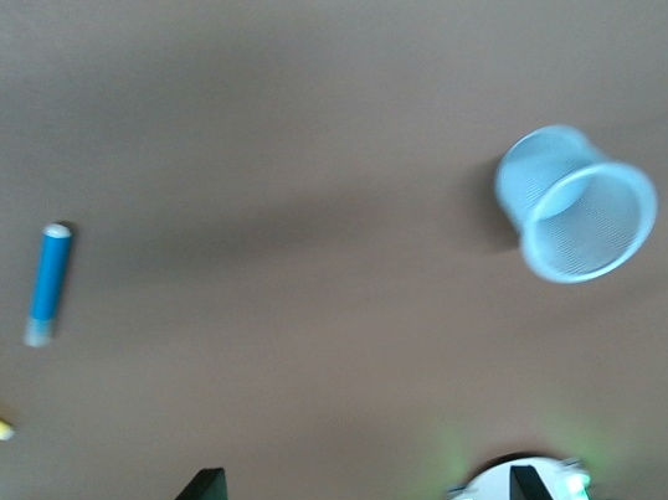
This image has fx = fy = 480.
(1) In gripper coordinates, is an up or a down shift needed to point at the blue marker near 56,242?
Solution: Move the gripper up.
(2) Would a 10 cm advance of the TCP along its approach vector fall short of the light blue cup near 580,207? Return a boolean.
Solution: true
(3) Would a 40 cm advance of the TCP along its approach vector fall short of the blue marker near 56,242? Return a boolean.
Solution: false
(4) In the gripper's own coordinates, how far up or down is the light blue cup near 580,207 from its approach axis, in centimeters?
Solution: It's 10.9 cm up.
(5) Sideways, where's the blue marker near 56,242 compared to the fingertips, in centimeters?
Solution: About 26.8 cm to the left.
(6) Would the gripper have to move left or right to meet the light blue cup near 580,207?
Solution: Right, I think.
